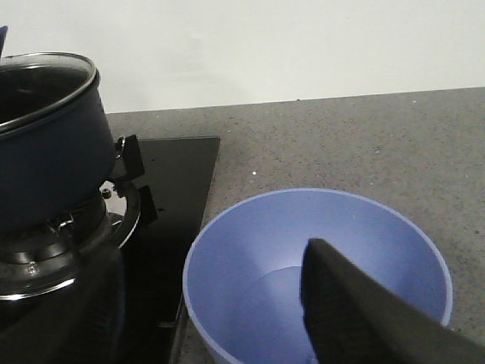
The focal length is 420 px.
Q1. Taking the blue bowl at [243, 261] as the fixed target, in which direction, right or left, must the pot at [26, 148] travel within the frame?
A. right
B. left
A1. A

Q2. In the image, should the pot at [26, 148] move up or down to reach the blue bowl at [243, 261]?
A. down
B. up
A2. A

